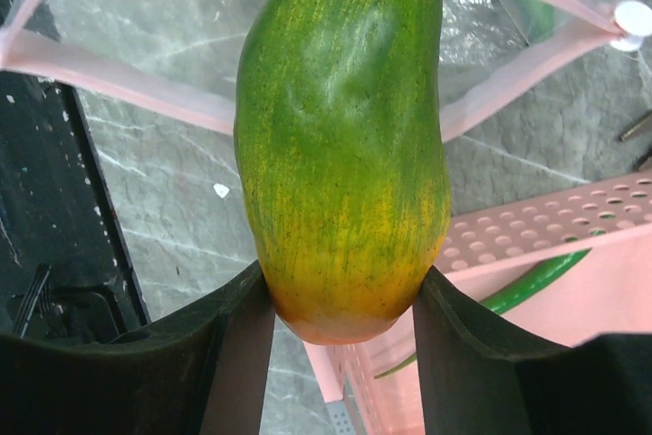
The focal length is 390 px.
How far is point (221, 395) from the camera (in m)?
0.09
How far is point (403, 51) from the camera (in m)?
0.09
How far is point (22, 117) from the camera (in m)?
0.23
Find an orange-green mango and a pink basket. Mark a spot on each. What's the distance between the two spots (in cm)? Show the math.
Orange-green mango: at (340, 163), depth ≈ 9.2 cm
Pink basket: at (603, 226), depth ≈ 20.2 cm
Difference across the image ≈ 13.2 cm
Depth difference = 20.2 − 9.2 = 11.0 cm
Distance = √(difference across the image² + depth difference²) = √(13.2² + 11.0²) = 17.2 cm
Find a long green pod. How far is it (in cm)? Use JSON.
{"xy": [530, 281], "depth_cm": 28.1}
